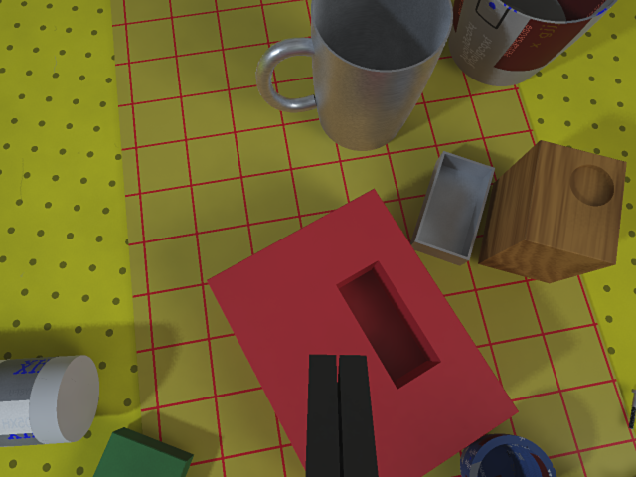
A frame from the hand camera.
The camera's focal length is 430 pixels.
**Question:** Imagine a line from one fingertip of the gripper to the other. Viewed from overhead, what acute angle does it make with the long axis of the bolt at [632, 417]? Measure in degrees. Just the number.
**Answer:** 71

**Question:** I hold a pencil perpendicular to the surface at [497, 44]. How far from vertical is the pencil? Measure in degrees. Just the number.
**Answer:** 83

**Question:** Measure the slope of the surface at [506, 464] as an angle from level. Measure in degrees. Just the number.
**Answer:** 0

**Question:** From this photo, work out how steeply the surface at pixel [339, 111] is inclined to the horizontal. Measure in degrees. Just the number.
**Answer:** 87

